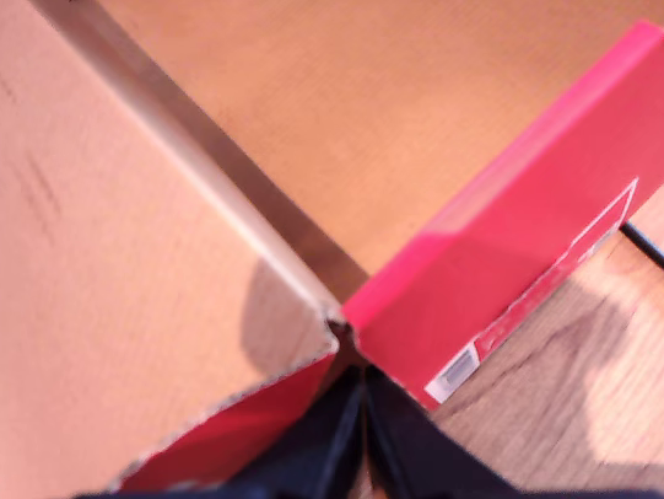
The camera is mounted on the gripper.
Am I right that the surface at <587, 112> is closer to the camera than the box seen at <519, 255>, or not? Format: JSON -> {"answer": true}
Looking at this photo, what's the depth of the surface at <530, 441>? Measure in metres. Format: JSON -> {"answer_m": 0.193}
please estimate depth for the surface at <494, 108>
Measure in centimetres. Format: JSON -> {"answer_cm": 24.1}
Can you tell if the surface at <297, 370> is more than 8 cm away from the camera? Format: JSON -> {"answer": true}
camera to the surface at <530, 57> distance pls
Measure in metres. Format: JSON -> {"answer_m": 0.245}
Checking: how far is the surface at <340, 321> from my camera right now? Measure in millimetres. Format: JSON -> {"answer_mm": 102}
